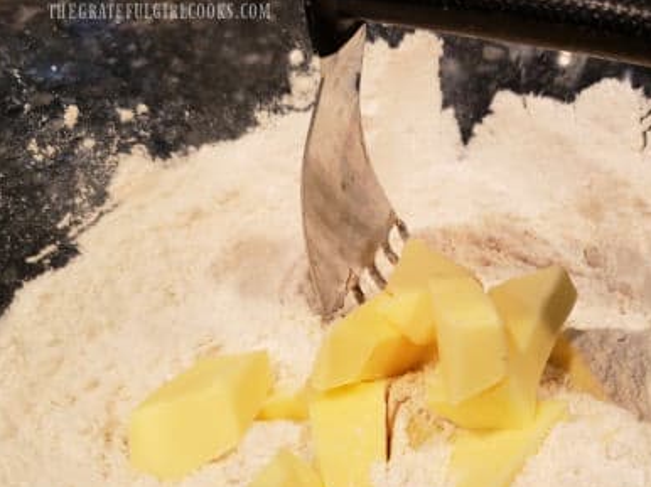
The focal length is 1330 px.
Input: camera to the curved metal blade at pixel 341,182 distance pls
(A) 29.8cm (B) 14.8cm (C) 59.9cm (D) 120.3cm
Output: (A)
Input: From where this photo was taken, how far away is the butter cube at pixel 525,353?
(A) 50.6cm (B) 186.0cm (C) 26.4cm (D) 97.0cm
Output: (C)
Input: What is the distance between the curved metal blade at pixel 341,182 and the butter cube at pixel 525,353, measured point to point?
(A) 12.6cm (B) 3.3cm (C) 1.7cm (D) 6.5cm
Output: (D)
